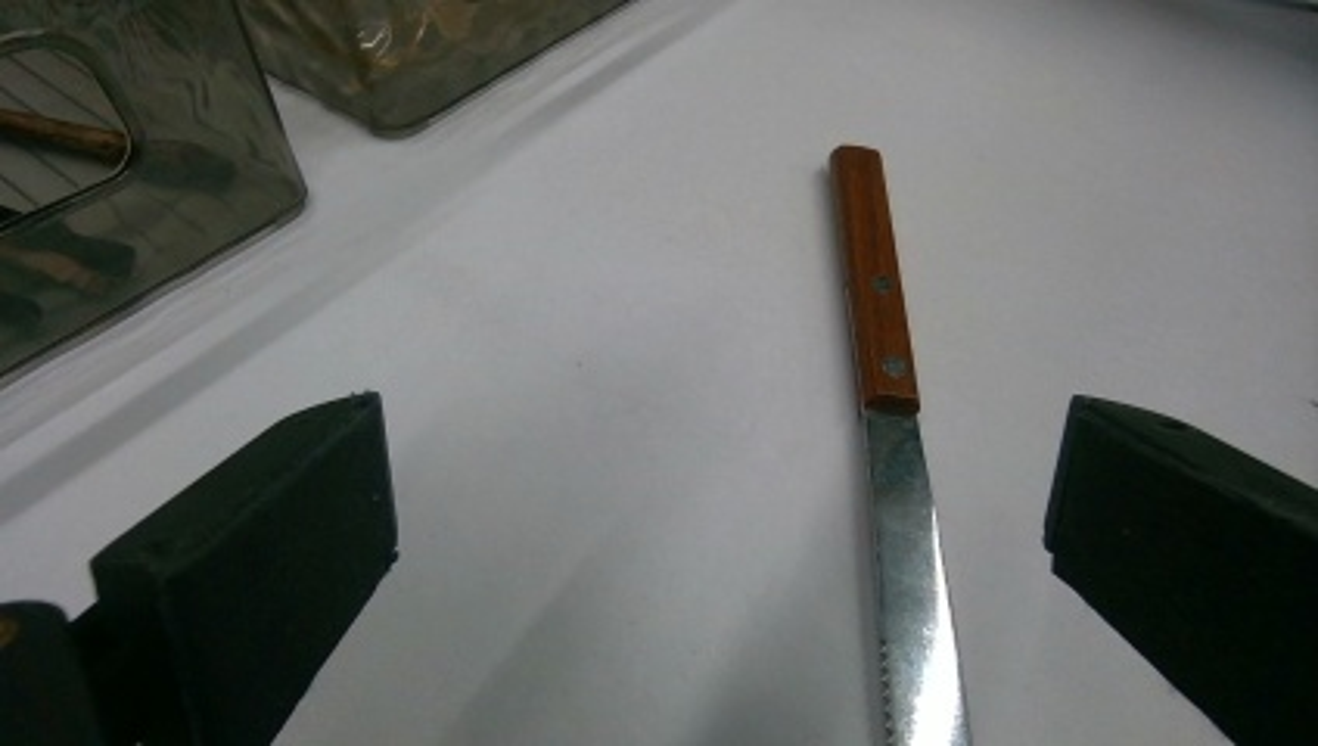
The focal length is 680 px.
the handle at (881, 334) width (real)	1.5 centimetres.
the handle at (881, 334) distance from the knife at (921, 694)	8.0 centimetres.
nearer to lens (the knife at (921, 694) / the handle at (881, 334))	The knife.
